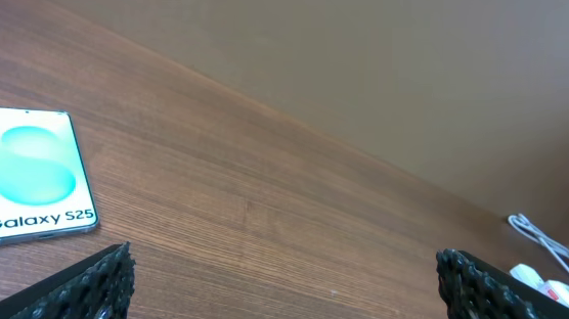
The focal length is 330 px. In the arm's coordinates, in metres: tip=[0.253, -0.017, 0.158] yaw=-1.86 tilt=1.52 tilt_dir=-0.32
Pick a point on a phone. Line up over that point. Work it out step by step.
Phone: pixel (37, 203)
Spot straight below the gripper: below the picture
Error right in the picture ≈ -0.127 m
Error up in the picture ≈ 0.127 m
Picture right, in the arm's axes = (cos(yaw), sin(yaw)) = (cos(-1.86), sin(-1.86)) = (-0.285, -0.958)
Picture up, in the arm's axes = (-sin(yaw), cos(yaw)) = (0.958, -0.285)
Move = error right × picture right + error up × picture up = -0.127 × (-0.285, -0.958) + 0.127 × (0.958, -0.285) = (0.158, 0.085) m
New position = tip + move = (0.253, -0.017) + (0.158, 0.085) = (0.411, 0.068) m
Distance to move = √(0.158² + 0.085²) = 0.179 m
Lined up to begin with (within 0.02 m)? 0.179 ≥ 0.02, so no
